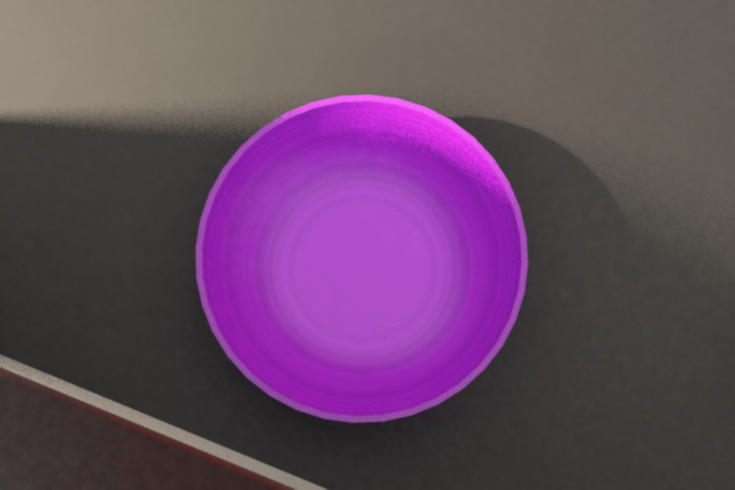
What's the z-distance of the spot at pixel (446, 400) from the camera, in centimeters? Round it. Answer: 93
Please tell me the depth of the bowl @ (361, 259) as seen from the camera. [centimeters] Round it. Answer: 94
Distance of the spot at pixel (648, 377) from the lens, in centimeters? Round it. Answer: 93
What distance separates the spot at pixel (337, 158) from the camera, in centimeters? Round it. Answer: 94
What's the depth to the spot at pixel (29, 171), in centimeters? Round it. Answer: 95
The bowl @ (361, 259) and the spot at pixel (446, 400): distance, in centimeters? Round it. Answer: 8
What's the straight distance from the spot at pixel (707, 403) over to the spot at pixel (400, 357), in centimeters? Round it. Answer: 16
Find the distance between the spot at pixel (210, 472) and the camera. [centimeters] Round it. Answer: 92
